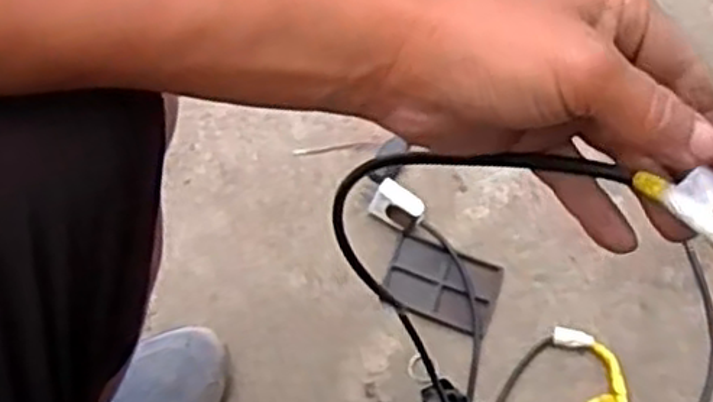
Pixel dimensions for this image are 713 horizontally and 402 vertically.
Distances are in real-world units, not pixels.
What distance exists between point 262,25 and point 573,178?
14.2cm

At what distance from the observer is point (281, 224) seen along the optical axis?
31.03 inches

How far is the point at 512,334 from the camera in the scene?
767 mm

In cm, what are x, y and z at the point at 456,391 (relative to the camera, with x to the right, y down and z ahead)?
(8.0, 15.2, 74.4)

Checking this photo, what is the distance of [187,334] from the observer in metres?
0.72

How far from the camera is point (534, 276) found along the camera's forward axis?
788mm

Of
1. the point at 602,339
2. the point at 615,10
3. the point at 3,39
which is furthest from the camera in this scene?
the point at 602,339

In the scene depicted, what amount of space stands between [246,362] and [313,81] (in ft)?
1.52

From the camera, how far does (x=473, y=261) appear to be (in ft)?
2.58

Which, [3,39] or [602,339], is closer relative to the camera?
[3,39]

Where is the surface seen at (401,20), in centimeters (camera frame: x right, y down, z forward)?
(1.5, -6.0, 30.6)

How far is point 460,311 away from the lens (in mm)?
771

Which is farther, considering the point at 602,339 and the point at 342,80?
the point at 602,339

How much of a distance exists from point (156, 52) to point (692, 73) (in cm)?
19.2

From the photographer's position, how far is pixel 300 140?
2.693 ft

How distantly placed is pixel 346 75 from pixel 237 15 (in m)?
0.04

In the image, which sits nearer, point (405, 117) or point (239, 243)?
point (405, 117)

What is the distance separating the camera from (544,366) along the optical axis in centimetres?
76.0

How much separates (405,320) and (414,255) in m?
0.06

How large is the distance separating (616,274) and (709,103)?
0.46 meters

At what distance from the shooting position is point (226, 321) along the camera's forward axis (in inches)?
29.72

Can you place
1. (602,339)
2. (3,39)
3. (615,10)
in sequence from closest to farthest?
(3,39) → (615,10) → (602,339)

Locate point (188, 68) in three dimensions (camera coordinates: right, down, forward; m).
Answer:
(-0.058, -0.045, 0.314)
